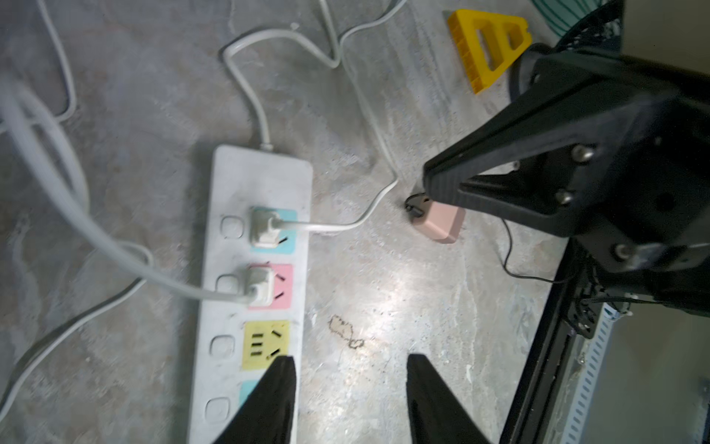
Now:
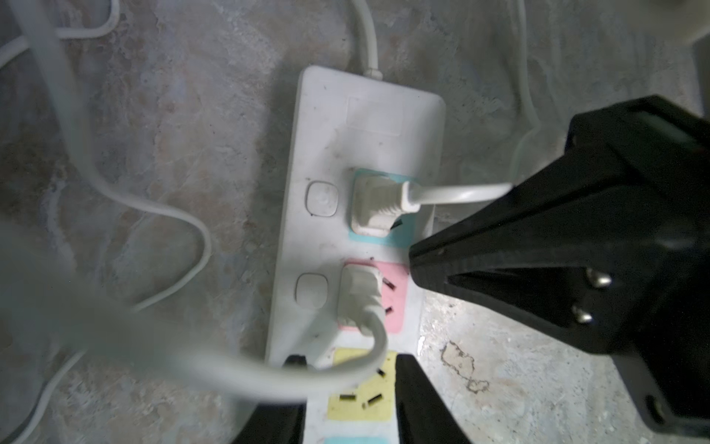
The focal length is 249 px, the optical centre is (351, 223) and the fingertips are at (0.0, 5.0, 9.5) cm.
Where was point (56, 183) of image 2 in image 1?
[21, 227]
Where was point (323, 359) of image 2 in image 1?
[237, 330]
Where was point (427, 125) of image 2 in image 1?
[300, 179]
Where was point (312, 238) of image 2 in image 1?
[226, 252]
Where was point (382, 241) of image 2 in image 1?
[274, 251]
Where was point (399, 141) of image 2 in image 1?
[282, 189]
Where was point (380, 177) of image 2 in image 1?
[270, 211]
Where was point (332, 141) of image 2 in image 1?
[238, 191]
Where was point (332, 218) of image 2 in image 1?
[239, 238]
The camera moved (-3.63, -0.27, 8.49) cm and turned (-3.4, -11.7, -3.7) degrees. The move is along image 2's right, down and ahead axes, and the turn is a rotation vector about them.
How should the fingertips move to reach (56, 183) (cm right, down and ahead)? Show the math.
In image 1: (21, 227)
Lens distortion: small
Without the rotation = (21, 227) rotated by (3.4, 11.7, 3.7) degrees = (133, 197)
Shift in x = 133 - 56 = 77 px
Pixels from centre = 133 - 351 = -218 px
Depth = (focal length * move right - pixels from centre * move ahead) / shift = (249 * (-3.63) - (-218) * 8.49) / 77 = (-903.87 - (-1850.82)) / 77 = 946.95 / 77 = 12.3 cm
Right of the camera = (x - centre x) * depth / focal length = (56 - 351) * 12.3 / 249 = -14.6 cm
Down from the camera = (y - centre y) * depth / focal length = (183 - 223) * 12.3 / 249 = -2.0 cm
Offset = (right, down, depth) - fingertips = (-14.6, -2.0, 12.3) - (0.0, 5.0, 9.5) = (-14.6, -7.0, 2.8) cm
Would the fingertips close on that exact spot? no
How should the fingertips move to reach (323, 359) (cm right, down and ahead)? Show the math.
In image 1: (237, 330)
Lens distortion: small
Without the rotation = (237, 330) rotated by (3.4, 11.7, 3.7) degrees = (290, 301)
Shift in y = 301 - 359 = -58 px
Pixels from centre = 301 - 223 = 78 px
Depth = (focal length * move down - pixels from centre * move ahead) / shift = (249 * (-0.27) - 78 * 8.49) / (-58) = (-67.23 - 662.22) / (-58) = -729.45 / (-58) = 12.6 cm
Right of the camera ≈ -1.4 cm
Down from the camera ≈ 6.4 cm
Offset = (right, down, depth) - fingertips = (-1.4, 6.4, 12.6) - (0.0, 5.0, 9.5) = (-1.4, 1.4, 3.1) cm
Would the fingertips close on that exact spot? no
